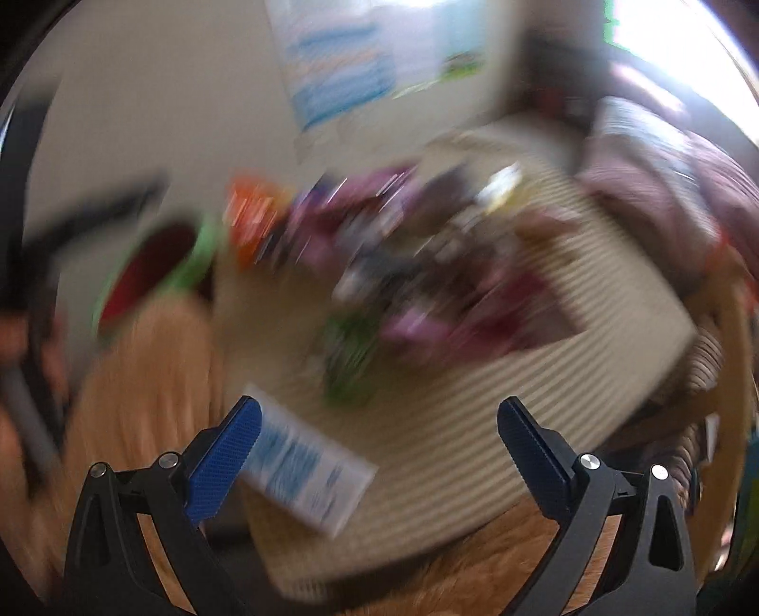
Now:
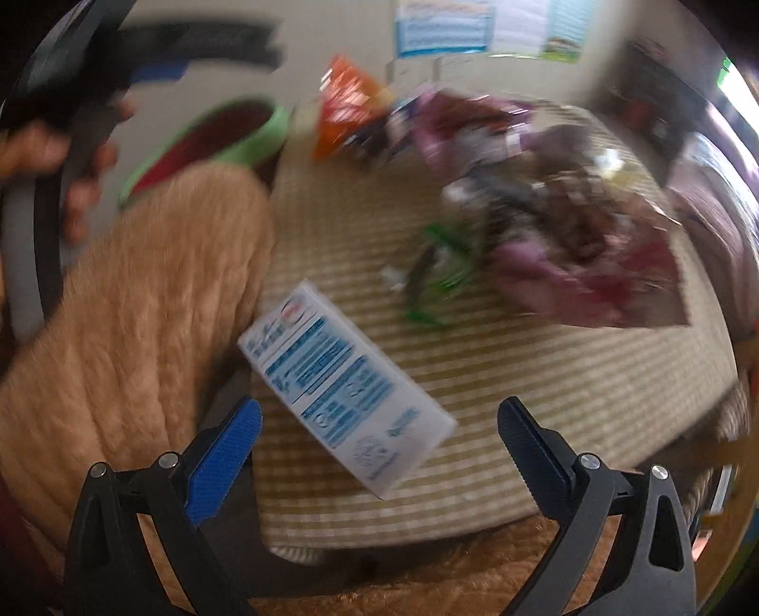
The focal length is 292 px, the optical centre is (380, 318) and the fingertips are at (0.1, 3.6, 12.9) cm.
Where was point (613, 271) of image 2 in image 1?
[496, 309]
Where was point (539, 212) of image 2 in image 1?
[421, 276]
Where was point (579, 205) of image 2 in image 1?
[449, 262]
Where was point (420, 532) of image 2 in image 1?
[383, 556]
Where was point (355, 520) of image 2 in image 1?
[331, 555]
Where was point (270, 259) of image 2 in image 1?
[223, 371]
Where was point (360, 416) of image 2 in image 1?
[305, 478]
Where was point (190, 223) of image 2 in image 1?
[157, 361]
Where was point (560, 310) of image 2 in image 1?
[456, 356]
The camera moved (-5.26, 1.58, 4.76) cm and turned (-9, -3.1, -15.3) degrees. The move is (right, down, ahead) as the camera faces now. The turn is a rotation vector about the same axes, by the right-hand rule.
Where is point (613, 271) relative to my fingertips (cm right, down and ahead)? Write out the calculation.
Same point in image 1: (496, 309)
Lens distortion: too large to triangulate
Depth: about 13.6 cm
Right of the camera: about 14.5 cm
Down from the camera: about -2.9 cm
Offset = (right, down, depth) - fingertips = (14.5, -2.9, 13.6) - (0.1, 3.6, 12.9) = (14.4, -6.5, 0.7) cm
Between the fingers? no
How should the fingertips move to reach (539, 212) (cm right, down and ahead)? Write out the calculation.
Same point in image 1: (421, 276)
Lens distortion: too large to triangulate
Depth: about 17.7 cm
Right of the camera: about 11.4 cm
Down from the camera: about -7.7 cm
Offset = (right, down, depth) - fingertips = (11.4, -7.7, 17.7) - (0.1, 3.6, 12.9) = (11.3, -11.3, 4.8) cm
Between the fingers? no
